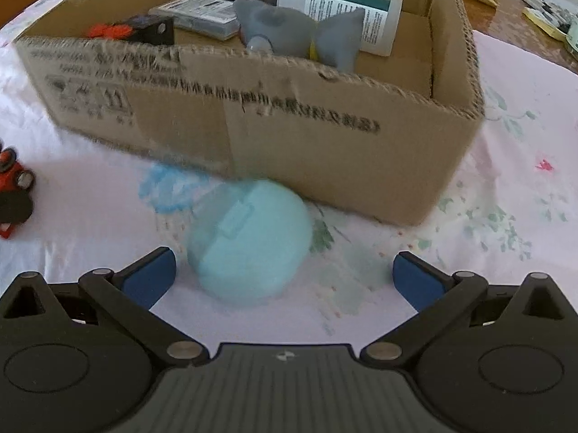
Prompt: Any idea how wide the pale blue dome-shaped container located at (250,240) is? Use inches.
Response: 2.0 in, roughly.

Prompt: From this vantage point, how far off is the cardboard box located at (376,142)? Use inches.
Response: Its depth is about 4.7 in.

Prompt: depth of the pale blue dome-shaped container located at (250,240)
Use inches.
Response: The depth is 5.2 in.

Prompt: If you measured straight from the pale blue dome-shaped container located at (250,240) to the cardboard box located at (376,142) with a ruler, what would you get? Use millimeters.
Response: Around 62 mm.

